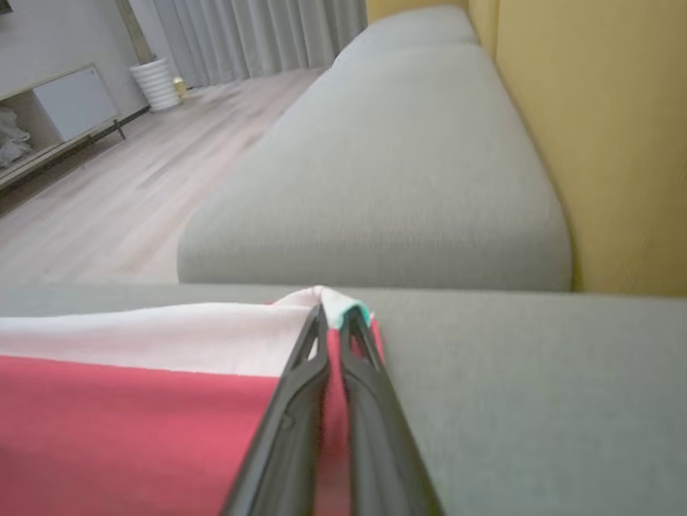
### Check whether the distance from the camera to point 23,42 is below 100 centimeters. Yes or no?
no

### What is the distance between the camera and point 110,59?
283.0 centimeters

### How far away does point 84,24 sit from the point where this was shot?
261.7 centimeters

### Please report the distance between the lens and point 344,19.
316.9 centimeters

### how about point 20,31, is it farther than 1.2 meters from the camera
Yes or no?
yes

